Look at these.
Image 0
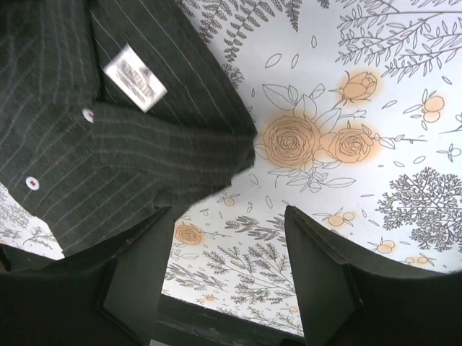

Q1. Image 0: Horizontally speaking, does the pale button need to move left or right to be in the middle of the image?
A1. right

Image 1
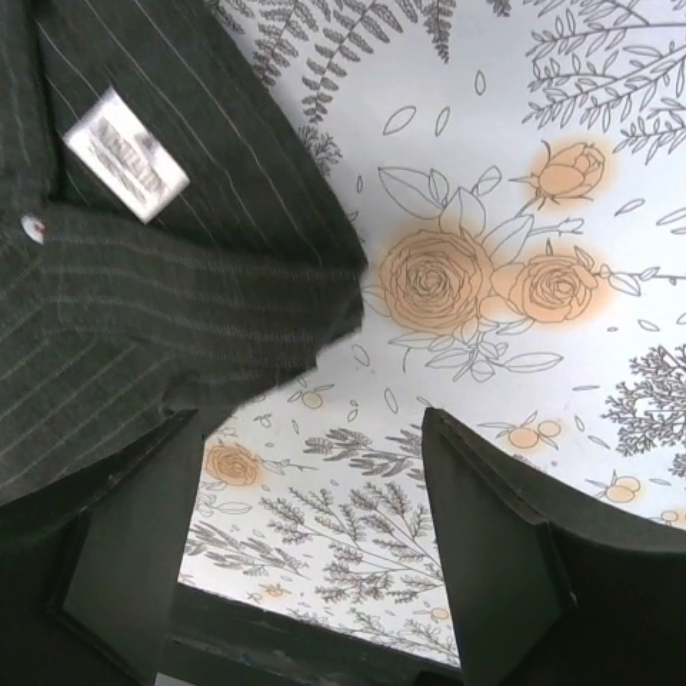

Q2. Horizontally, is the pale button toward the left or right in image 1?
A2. left

